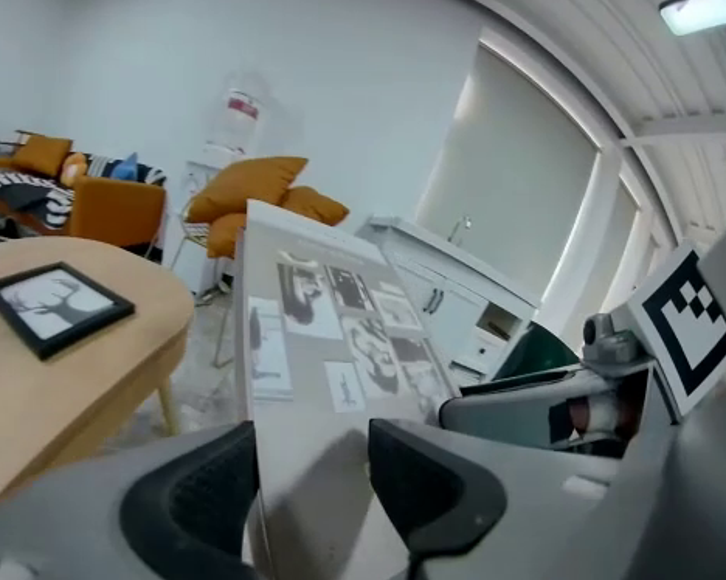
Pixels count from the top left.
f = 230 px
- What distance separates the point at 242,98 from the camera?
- 1105 mm.
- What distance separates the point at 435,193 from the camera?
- 1616 mm.
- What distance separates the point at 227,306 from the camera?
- 1229 mm.
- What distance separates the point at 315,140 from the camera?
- 1445 mm.
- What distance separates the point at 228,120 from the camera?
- 1138 mm.
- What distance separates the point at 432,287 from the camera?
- 1132 mm.
